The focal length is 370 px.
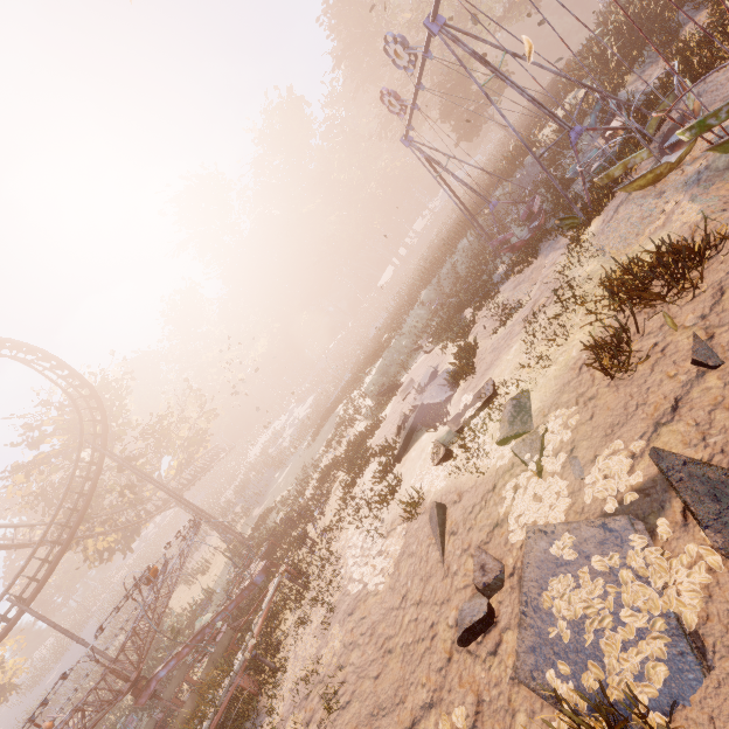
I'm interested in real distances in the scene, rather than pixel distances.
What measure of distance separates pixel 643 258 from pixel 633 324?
1842mm

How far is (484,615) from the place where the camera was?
14.9ft

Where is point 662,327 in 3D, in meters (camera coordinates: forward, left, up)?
(5.05, -4.02, 0.50)

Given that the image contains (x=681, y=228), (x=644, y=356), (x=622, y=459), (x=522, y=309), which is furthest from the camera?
(x=522, y=309)

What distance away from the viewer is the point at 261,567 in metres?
15.1

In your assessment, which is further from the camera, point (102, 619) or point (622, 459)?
point (102, 619)

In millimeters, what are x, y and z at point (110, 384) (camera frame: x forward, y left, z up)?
(33375, 22733, -1809)

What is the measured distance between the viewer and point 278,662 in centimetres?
898

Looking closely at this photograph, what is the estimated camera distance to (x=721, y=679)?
2.56 metres

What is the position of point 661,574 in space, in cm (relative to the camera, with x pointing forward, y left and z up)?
(318, -251, -177)

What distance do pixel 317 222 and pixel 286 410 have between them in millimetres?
31384

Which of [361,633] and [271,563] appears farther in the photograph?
[271,563]

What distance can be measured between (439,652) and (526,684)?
1691 mm

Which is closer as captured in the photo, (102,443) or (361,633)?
(361,633)

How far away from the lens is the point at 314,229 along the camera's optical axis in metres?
60.8

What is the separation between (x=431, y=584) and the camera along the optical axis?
6.10 meters

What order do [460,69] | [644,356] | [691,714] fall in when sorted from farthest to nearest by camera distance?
[460,69] → [644,356] → [691,714]

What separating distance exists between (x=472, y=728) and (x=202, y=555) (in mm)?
38516

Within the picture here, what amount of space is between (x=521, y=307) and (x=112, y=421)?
33149 millimetres

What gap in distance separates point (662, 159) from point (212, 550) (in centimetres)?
4283

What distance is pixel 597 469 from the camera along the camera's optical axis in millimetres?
4506

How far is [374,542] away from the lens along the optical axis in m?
8.81

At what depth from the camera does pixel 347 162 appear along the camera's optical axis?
6148 centimetres
